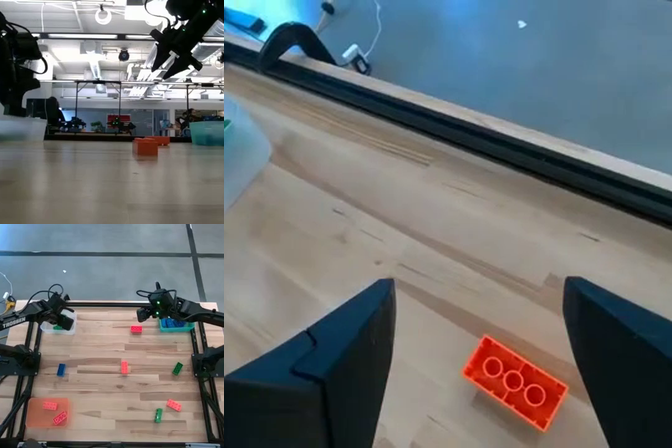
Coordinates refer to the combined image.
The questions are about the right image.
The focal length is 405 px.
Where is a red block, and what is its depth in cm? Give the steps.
Position in the image: (514, 376)
Opposite edges: (471, 355), (557, 410)
Apparent size = √((557 - 471)² + (410 - 355)²) = 102 px
Physical size ≈ 6.6 cm
Depth = focal length × physical size / apparent size = 405 × 6.6 / 102 = 26.2 cm
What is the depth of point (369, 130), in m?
0.43
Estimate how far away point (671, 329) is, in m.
0.07
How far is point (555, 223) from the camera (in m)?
0.33
